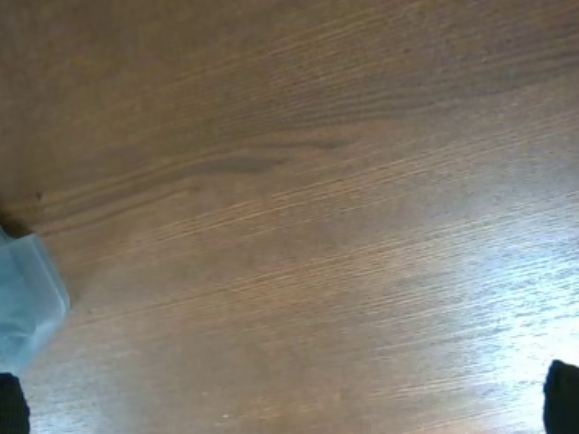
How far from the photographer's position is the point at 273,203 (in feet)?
1.097

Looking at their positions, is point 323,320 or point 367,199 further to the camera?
point 323,320

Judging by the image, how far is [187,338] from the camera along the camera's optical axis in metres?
0.369

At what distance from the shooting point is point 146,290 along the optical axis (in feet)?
1.185

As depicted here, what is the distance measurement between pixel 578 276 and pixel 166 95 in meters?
0.290

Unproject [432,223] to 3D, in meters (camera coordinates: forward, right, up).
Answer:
(0.330, 0.092, -0.004)

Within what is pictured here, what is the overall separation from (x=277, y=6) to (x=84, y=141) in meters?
0.154

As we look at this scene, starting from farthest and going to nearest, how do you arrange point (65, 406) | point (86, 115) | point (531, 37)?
point (65, 406) → point (86, 115) → point (531, 37)

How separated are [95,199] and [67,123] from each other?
0.054 metres

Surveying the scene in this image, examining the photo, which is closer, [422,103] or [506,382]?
[422,103]

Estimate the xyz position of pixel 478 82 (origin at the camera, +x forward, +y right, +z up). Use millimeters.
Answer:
(303, 112, 80)

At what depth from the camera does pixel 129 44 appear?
1.023 feet

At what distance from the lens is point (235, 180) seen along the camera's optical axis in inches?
13.08

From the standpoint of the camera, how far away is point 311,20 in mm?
300

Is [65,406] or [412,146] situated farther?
[65,406]

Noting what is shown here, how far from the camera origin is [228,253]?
1.140ft

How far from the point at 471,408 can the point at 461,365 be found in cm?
3.7

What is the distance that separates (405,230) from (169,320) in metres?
0.180

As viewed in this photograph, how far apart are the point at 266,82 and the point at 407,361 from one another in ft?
0.706

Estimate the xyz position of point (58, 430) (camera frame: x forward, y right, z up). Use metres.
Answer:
(0.405, -0.191, -0.176)

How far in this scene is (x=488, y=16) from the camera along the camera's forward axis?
0.292 meters

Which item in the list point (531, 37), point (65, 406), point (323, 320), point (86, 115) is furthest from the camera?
point (65, 406)

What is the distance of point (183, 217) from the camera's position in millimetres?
342
